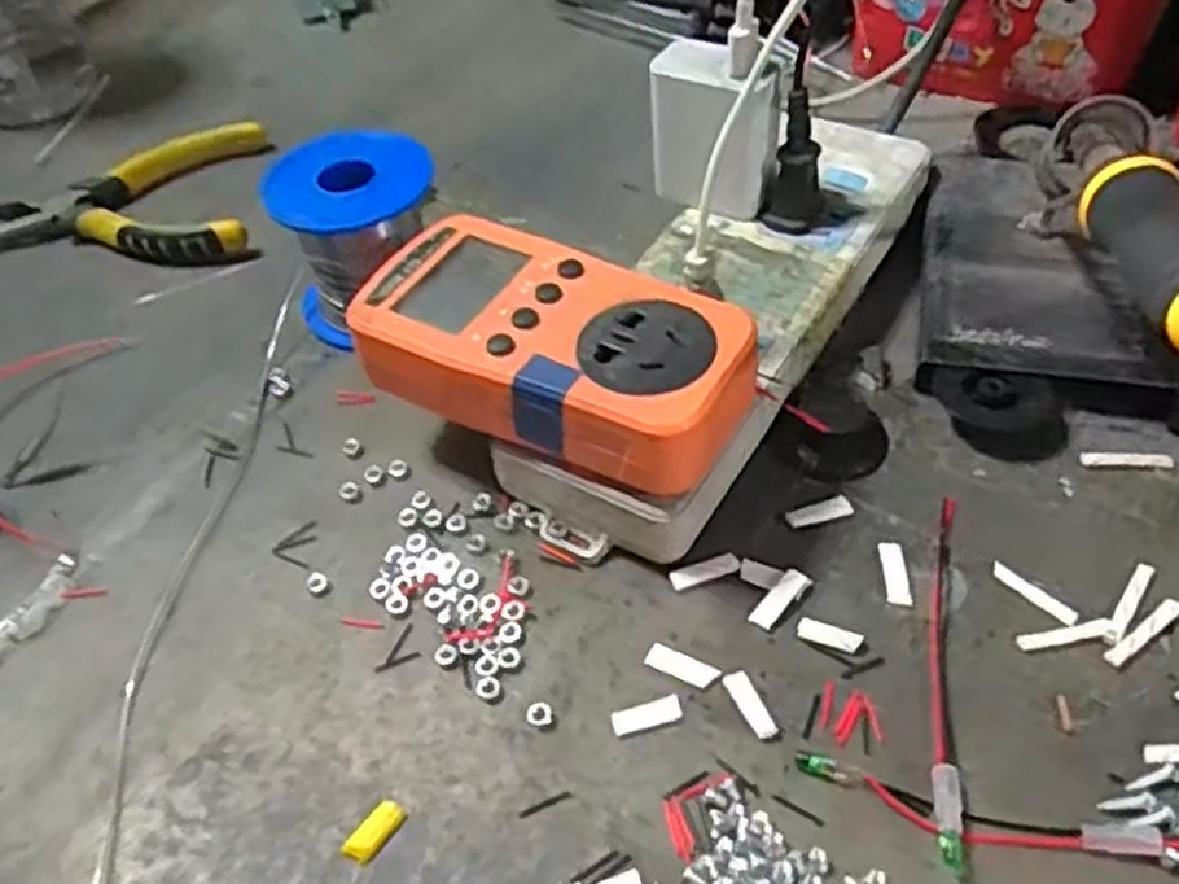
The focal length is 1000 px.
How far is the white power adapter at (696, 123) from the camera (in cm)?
38.5
